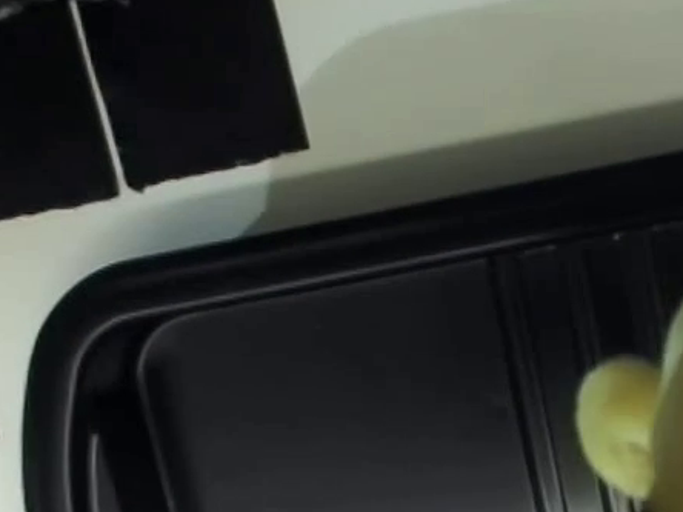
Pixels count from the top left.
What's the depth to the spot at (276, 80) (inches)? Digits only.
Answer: 11.7
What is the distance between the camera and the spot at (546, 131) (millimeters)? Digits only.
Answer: 282
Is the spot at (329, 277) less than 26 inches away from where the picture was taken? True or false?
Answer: True.
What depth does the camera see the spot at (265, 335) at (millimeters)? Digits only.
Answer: 304
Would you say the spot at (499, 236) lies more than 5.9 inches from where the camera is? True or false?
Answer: True.
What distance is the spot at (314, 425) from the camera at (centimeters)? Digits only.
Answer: 30.4
